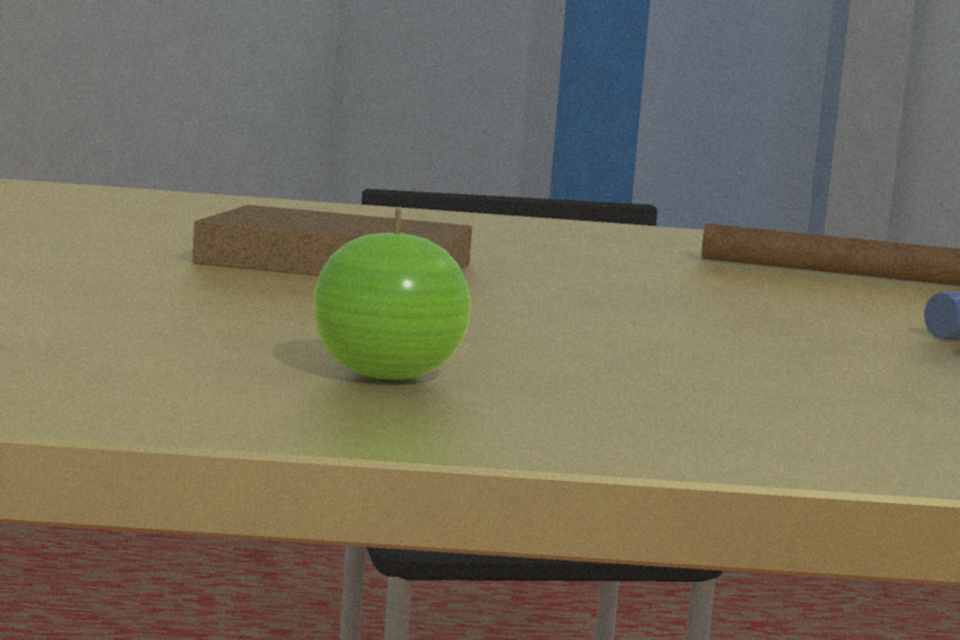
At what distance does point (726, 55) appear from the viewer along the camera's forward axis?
4.063 metres

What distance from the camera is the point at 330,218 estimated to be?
997 mm

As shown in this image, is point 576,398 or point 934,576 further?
point 576,398

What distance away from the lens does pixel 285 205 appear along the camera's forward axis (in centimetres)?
127.2

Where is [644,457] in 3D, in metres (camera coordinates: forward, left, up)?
(0.576, -0.058, -0.048)

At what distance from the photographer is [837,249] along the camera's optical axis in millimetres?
1099

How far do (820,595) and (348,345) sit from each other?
111.98 inches

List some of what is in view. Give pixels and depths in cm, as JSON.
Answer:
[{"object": "box", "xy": [304, 237], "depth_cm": 92.8}]

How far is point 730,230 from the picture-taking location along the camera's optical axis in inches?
44.05

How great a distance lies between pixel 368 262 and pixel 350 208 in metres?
0.646

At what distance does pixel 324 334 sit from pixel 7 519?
0.159 m

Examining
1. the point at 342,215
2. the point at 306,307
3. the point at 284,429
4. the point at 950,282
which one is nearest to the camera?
the point at 284,429

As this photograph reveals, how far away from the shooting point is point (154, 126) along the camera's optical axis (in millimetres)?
4169

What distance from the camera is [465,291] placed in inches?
26.05

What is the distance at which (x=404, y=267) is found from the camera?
0.644 m

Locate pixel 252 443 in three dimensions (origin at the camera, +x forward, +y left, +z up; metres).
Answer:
(0.554, 0.077, -0.042)

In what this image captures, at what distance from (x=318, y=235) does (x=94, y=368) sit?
0.291 m

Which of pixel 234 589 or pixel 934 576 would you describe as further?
pixel 234 589
